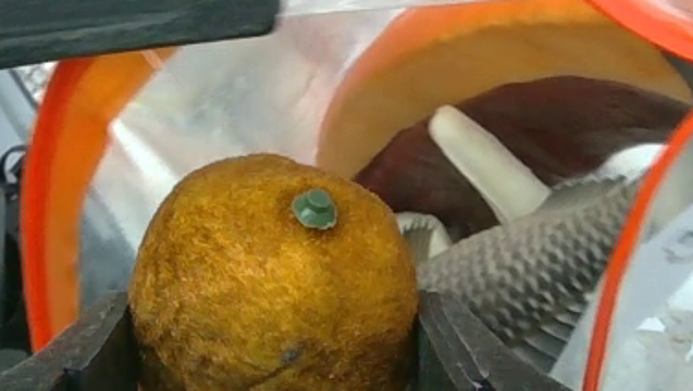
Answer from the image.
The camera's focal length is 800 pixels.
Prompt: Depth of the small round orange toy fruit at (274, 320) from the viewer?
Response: 11.9 centimeters

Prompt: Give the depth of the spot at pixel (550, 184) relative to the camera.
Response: 21.0 centimeters

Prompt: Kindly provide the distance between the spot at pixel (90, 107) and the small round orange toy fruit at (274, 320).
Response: 4.4 centimeters

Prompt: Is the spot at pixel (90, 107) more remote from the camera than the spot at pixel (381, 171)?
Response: no

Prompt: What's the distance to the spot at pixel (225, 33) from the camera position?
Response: 10.2 centimeters

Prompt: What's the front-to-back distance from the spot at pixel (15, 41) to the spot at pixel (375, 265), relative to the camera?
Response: 2.8 centimeters

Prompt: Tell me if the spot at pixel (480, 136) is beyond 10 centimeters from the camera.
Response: yes

